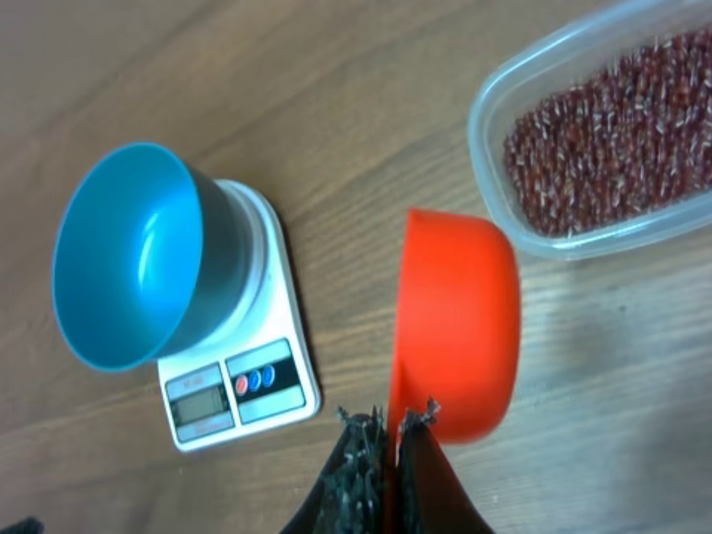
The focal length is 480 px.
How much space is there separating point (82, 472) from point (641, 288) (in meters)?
0.543

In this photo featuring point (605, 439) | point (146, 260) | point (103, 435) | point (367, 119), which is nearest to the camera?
point (605, 439)

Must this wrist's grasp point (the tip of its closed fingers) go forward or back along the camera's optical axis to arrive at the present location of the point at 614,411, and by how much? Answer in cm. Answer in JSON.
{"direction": "forward", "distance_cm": 18.0}

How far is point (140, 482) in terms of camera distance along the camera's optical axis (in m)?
0.468

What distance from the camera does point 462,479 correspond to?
0.315m

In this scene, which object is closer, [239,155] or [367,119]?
[367,119]

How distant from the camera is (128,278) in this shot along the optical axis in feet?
1.431

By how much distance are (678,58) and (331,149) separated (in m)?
0.256

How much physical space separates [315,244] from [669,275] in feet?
0.846

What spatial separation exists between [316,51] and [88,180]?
218 millimetres

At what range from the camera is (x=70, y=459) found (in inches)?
20.68

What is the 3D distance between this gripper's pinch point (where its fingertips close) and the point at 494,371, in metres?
0.025

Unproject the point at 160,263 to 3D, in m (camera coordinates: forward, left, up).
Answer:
(0.435, 0.168, 0.003)

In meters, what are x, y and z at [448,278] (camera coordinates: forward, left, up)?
(0.104, -0.020, -0.002)

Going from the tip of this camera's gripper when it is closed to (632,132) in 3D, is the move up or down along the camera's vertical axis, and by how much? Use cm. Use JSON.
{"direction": "up", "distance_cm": 11.0}

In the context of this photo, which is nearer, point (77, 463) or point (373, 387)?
point (373, 387)

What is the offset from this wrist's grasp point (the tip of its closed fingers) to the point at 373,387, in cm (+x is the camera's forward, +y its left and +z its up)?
(26.4, -0.5, -5.5)

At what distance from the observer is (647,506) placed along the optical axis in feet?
0.850

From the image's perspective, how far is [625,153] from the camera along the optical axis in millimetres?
258

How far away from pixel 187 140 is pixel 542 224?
0.377 m

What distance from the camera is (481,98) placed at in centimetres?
26.6

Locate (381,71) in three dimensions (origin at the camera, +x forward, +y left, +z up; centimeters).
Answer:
(39.5, -2.2, 16.1)

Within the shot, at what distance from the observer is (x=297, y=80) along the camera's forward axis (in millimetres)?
440

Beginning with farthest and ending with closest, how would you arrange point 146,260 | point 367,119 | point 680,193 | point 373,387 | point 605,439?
point 146,260, point 367,119, point 373,387, point 605,439, point 680,193

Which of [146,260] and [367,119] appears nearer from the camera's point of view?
[367,119]

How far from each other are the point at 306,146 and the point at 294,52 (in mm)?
96

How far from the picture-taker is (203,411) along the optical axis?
41.6 centimetres
